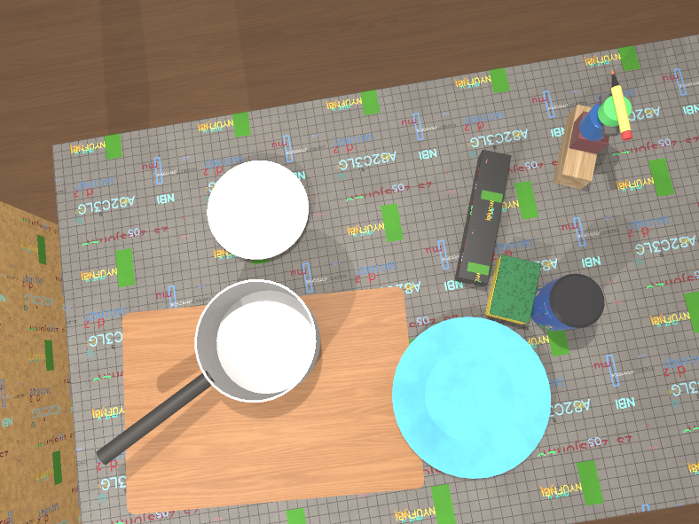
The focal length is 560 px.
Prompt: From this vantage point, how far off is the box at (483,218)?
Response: about 85cm

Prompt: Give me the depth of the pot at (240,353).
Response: about 86cm

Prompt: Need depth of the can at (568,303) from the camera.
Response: about 75cm

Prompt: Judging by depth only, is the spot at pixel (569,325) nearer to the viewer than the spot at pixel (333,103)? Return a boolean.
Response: true

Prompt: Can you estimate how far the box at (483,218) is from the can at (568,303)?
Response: about 18cm

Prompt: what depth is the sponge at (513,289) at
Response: about 83cm

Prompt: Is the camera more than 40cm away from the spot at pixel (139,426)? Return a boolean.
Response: true

